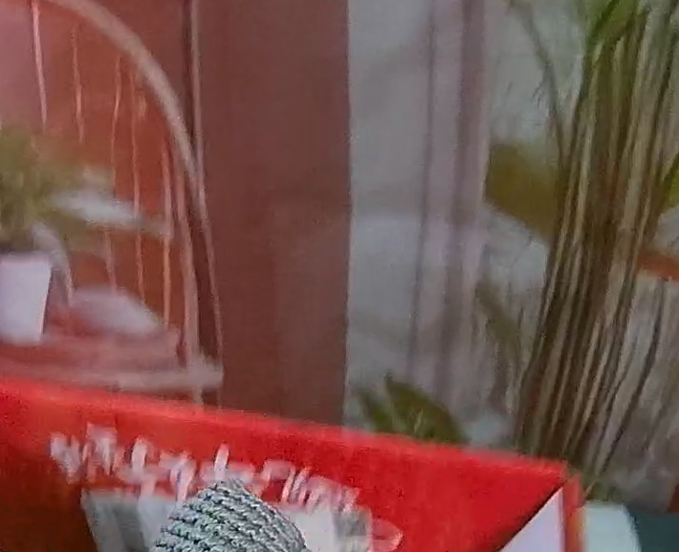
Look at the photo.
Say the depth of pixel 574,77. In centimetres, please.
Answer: 44.4
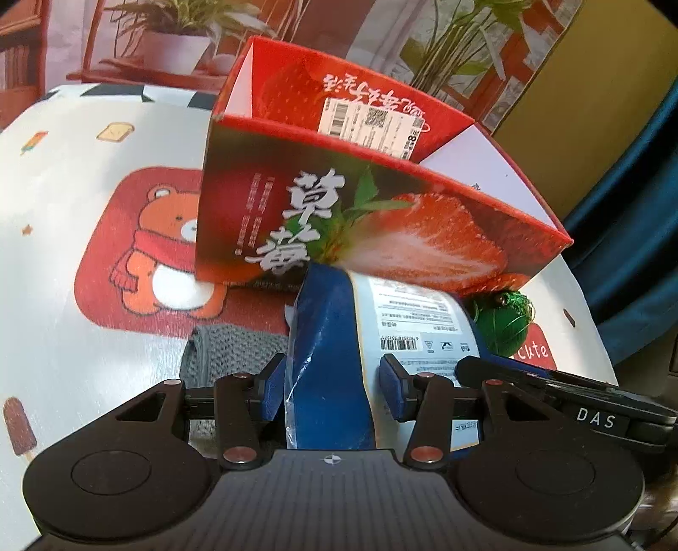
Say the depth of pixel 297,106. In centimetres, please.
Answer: 30.9
